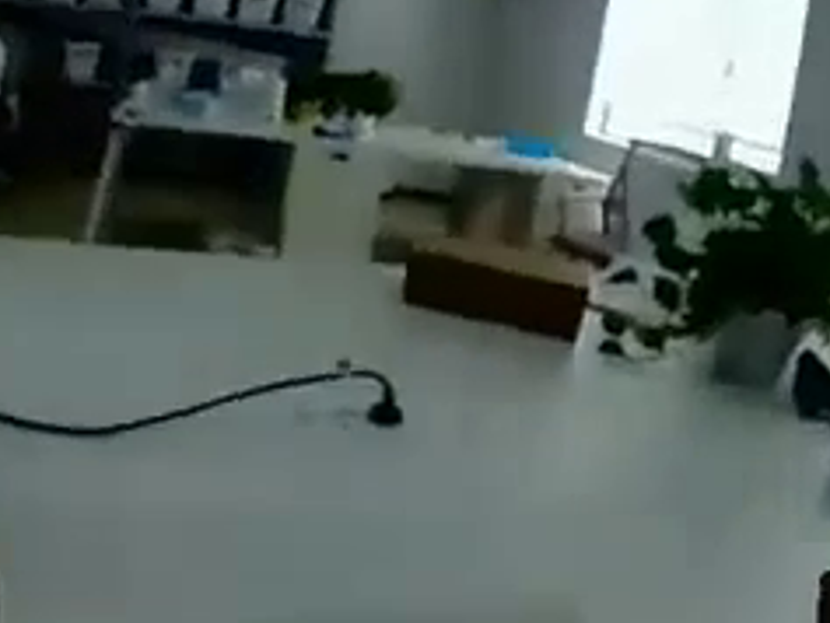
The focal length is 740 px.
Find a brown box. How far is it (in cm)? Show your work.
Pixel: (527, 288)
Endpoints: (407, 263), (585, 302)
Size in the image = √((585 − 407)² + (302 − 263)²) = 182 px
Real size ≈ 29.3 cm
Distance = focal length × real size ÷ size in the image = 740 × 29.3 ÷ 182 = 119.1 cm
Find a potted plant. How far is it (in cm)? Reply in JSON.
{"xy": [779, 260], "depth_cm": 106.1}
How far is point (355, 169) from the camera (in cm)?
330.0
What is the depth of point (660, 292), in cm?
108.3
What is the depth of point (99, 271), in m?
1.09
